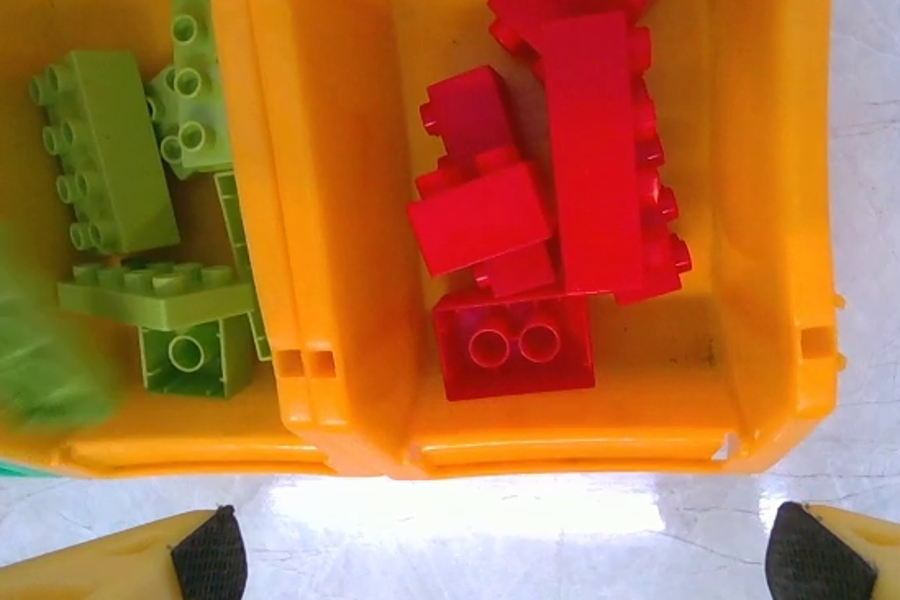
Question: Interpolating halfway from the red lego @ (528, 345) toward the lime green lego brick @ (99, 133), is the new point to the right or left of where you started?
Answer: left

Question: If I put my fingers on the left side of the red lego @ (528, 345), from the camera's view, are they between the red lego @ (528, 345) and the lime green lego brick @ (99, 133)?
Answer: yes

